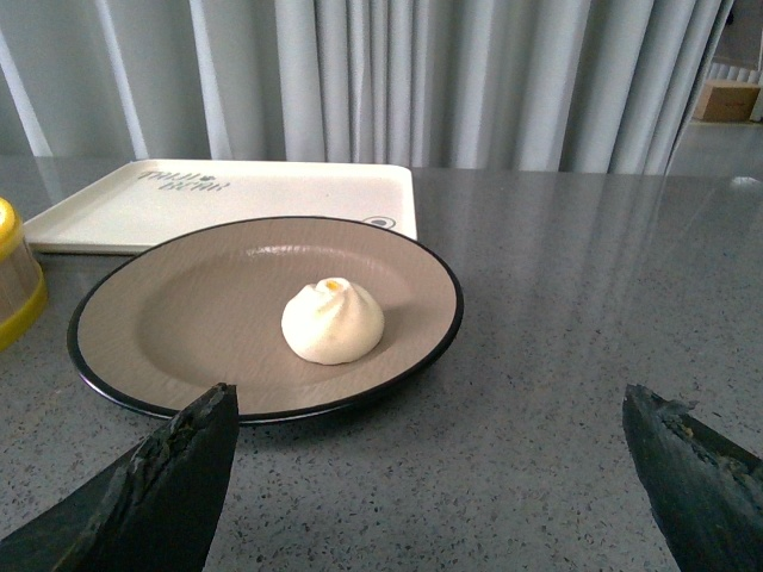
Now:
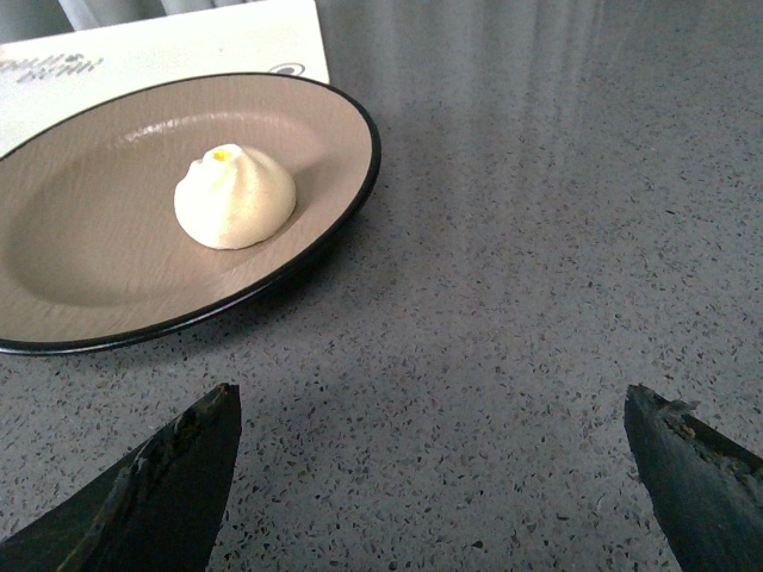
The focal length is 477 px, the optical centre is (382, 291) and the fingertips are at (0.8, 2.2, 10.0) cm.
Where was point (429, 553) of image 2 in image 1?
out of view
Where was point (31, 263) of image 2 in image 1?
[152, 338]
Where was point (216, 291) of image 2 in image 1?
[304, 398]
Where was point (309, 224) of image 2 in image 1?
[395, 357]
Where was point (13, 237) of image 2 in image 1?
[143, 313]
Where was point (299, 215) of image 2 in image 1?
[385, 347]
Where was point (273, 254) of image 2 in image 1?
[362, 376]
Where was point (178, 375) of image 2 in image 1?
[246, 466]
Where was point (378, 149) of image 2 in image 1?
[461, 305]
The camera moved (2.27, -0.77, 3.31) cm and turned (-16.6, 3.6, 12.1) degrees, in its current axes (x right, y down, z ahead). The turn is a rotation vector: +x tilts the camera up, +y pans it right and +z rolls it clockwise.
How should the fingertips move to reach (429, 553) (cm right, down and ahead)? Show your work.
Match in image 1: out of view, so can't triangulate
Depth ~ 15.4 cm
Right of the camera ~ 1.6 cm
Down from the camera ~ 8.6 cm
Offset = (right, down, depth) - fingertips = (1.6, 8.6, 15.4) - (0.8, 2.2, 10.0) = (0.8, 6.4, 5.4) cm
Between the fingers? no
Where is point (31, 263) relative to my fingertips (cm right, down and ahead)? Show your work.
Match in image 1: (152, 338)
Lens distortion: small
Without the rotation = (152, 338) rotated by (16.6, -3.6, -12.1) degrees = (115, 251)
Disparity in x = 115 - 31 = 84 px
Pixels from centre = 115 - 382 = -267 px
Depth = (focal length * move right - pixels from centre * move ahead) / disparity = (477 * 2.27 - (-267) * 3.31) / 84 = (1082.79 - (-883.77)) / 84 = 1966.56 / 84 = 23.4 cm
Right of the camera ~ -17.5 cm
Down from the camera ~ -1.4 cm
Offset = (right, down, depth) - fingertips = (-17.5, -1.4, 23.4) - (0.8, 2.2, 10.0) = (-18.3, -3.6, 13.4) cm
Between the fingers? no
